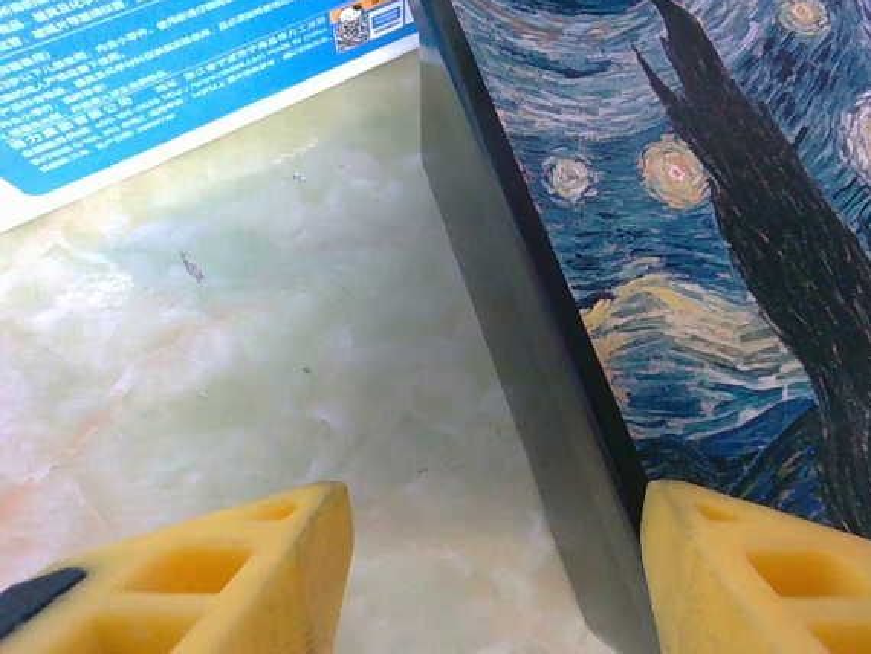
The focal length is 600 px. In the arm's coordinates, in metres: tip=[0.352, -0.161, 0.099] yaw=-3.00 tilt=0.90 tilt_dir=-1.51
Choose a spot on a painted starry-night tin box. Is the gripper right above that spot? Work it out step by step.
Painted starry-night tin box: pixel (764, 226)
Going straight down, the gripper lands at: (465, 497)
Error right in the picture ≈ 0.051 m
Error up in the picture ≈ 0.046 m
Picture right, in the arm's axes = (cos(yaw), sin(yaw)) = (cos(-3.00), sin(-3.00)) = (-0.990, -0.141)
Picture up, in the arm's axes = (-sin(yaw), cos(yaw)) = (0.141, -0.990)
Move = error right × picture right + error up × picture up = 0.051 × (-0.990, -0.141) + 0.046 × (0.141, -0.990) = (-0.044, -0.053) m
New position = tip + move = (0.352, -0.161) + (-0.044, -0.053) = (0.308, -0.214) m
Distance to move = √((-0.044)² + (-0.053)²) = 0.069 m
Lined up (within 0.02 m)? 0.069 ≥ 0.02, so no
